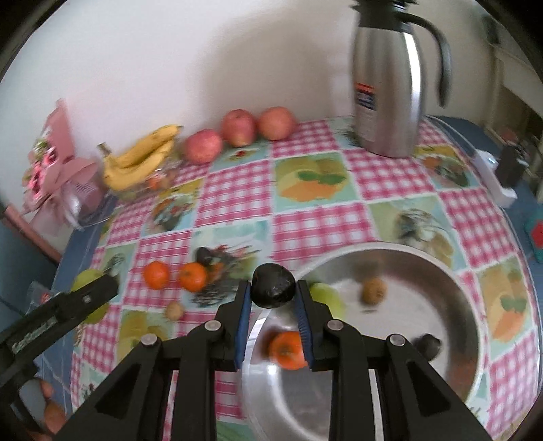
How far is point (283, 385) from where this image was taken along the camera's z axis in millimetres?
159

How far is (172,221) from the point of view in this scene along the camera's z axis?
32.4 cm

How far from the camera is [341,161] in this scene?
0.303 m

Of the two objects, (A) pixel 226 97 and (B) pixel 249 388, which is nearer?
(B) pixel 249 388

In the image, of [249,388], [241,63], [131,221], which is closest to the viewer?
[249,388]

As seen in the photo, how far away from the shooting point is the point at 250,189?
31.4 cm

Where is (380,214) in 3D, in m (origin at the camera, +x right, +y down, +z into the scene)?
(0.139, -0.024, 0.237)

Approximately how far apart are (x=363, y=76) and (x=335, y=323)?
1.034 ft

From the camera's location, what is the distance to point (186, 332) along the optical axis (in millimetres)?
214

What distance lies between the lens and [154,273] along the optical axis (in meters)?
0.234

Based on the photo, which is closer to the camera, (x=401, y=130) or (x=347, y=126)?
(x=401, y=130)

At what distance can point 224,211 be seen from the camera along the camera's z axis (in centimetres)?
30.3

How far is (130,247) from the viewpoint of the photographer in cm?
32.4

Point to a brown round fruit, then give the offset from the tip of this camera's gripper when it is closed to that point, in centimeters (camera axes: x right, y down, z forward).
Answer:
[373,290], offset (9.5, 1.7, 4.2)

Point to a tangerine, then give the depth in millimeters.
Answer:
[288, 349], 154 millimeters

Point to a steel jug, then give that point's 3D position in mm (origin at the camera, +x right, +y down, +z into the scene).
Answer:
[387,88], at (163, -203, 204)

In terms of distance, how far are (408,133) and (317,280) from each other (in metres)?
0.272

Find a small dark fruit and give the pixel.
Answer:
(273, 285)

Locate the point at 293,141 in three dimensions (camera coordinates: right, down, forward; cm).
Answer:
(4.4, -17.5, 37.0)

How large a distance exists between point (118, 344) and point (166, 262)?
15.7 cm

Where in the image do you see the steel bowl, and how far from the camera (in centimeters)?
[418, 283], 17.0 centimeters

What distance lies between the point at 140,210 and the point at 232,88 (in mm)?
317

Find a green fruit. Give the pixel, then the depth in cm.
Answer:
[328,297], 17.1 cm
